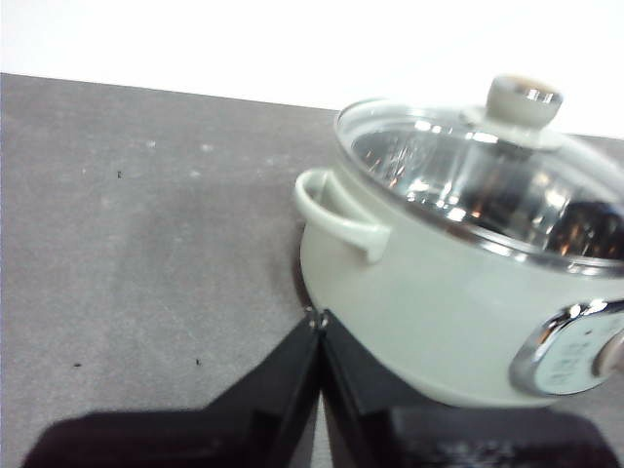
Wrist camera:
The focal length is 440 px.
### Seen through the back of a slide of this image, which side holds the pot at 462,243, right or left?
(A) left (B) right
(A)

### Which gripper side, right or left, should face the lid at 564,189 for a sideways push, as the camera sees it?
(A) left (B) right
(B)

